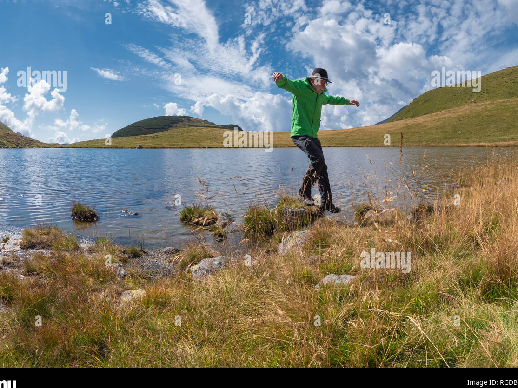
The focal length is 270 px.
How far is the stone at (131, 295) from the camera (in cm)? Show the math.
Endpoints: (120, 296), (146, 293)
Actual span ≈ 37.7 cm
Apparent span = √((146 − 120)² + (296 − 293)²) = 26 px
Depth = focal length × actual span / apparent span = 270 × 37.7 / 26 = 391.5 cm
